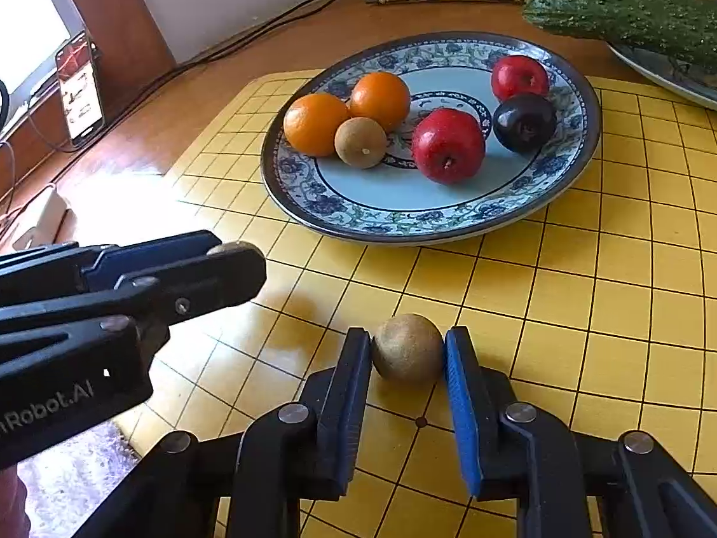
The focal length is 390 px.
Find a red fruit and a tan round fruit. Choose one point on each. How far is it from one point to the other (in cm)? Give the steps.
Red fruit: pixel (449, 148), depth: about 15.1 cm
Tan round fruit: pixel (361, 139), depth: about 17.2 cm
Offset across the image: about 3.9 cm
Depth offset = 17.2 - 15.1 = 2.1 cm
Total distance = sqrt(offset across the image^2 + depth offset^2) = sqrt(3.9^2 + 2.1^2) = 4.4 cm
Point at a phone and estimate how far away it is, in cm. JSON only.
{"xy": [89, 108], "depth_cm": 37.0}
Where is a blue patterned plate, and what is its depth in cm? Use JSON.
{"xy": [385, 203], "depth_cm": 17.0}
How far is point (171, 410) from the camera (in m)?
0.132
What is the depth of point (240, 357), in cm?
14.3
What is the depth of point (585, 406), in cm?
10.8
